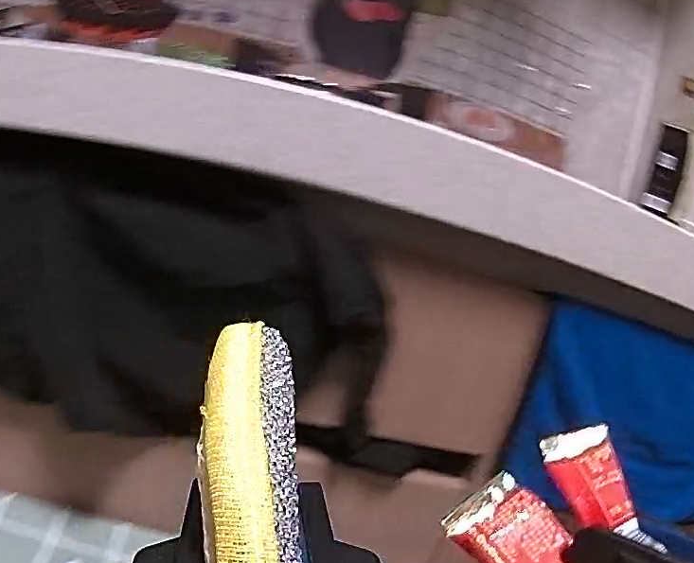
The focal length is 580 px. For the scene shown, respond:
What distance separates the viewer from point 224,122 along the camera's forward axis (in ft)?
1.03

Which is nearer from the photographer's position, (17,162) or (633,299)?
(17,162)

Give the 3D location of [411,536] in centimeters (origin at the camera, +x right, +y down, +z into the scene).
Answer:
(5.6, 20.1, 43.1)

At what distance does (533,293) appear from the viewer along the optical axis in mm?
393

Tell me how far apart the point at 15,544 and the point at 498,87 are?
36.43 inches

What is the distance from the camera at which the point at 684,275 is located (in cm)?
38.3

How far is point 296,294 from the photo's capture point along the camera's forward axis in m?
0.35

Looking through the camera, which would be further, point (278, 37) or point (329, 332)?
point (278, 37)

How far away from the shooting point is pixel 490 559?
0.626 feet

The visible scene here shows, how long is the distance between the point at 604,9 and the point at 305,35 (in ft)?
1.81

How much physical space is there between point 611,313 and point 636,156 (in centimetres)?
73.2

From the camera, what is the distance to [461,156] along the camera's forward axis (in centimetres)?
33.9

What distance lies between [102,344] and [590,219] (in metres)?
0.33

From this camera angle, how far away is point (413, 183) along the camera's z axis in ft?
1.11

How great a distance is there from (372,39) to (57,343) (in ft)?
2.41

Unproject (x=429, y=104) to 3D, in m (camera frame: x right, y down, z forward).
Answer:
(0.140, -0.289, 0.917)

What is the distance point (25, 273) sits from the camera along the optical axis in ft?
1.04

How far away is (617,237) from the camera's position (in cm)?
36.6

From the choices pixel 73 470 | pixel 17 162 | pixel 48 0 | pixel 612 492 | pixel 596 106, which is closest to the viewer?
pixel 612 492

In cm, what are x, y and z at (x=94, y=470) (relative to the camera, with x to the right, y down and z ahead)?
(-18.3, 13.8, 38.1)

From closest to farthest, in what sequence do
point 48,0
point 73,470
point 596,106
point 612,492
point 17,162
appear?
1. point 612,492
2. point 17,162
3. point 73,470
4. point 48,0
5. point 596,106

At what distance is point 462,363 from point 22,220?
306 millimetres

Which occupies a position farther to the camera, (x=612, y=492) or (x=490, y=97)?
(x=490, y=97)
